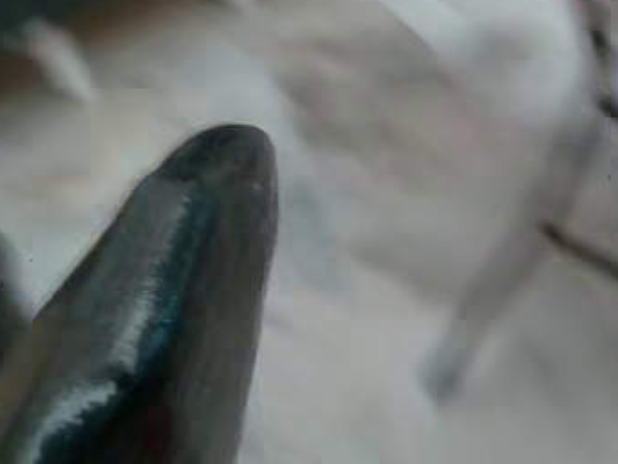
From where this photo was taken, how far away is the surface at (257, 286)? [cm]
The surface at (257, 286) sits about 8.8 cm away.
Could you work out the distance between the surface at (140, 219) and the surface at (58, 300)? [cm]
Around 1.0 cm.
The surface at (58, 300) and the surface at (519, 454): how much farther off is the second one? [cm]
The surface at (519, 454) is 81.3 cm farther back.
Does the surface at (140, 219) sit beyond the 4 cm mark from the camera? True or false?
true
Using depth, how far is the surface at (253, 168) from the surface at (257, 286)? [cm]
My estimate is 1.4 cm.
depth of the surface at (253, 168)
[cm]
That's 8.6 cm.
